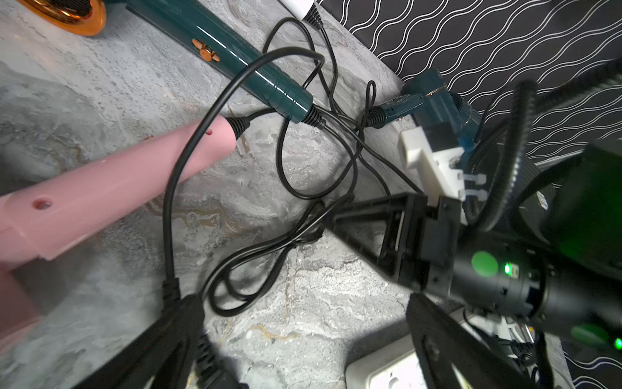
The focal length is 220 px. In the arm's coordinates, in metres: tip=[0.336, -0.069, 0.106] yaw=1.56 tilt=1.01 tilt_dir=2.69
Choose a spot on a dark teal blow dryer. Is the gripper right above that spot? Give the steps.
Dark teal blow dryer: at (182, 18)
Where the gripper would land: (238, 298)
Gap right in the image ≈ -0.079 m
Gap up in the image ≈ 0.181 m
Image right, in the arm's axes = (cos(yaw), sin(yaw)) = (cos(1.56), sin(1.56)) = (0.011, 1.000)
Image up, in the arm's axes = (-sin(yaw), cos(yaw)) = (-1.000, 0.011)
Move = gap right × image right + gap up × image up = -0.079 × (0.011, 1.000) + 0.181 × (-1.000, 0.011) = (-0.182, -0.077) m
Target = tip + move = (0.336, -0.069) + (-0.182, -0.077) = (0.154, -0.146) m
Length of the move = √((-0.182)² + (-0.077)²) = 0.198 m
Lined up (within 0.02 m)? 0.198 ≥ 0.02, so no
